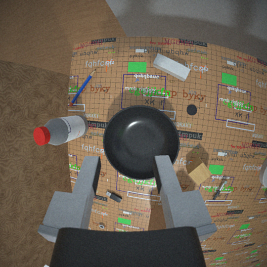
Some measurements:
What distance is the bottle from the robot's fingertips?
Around 15.1 centimetres
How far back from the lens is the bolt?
Around 25.4 centimetres
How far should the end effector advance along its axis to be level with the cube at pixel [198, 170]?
Around 7.4 centimetres
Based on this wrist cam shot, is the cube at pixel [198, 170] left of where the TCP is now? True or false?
False
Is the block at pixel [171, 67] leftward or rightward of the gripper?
Right
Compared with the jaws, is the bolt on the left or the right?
Right
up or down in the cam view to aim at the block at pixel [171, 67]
Up
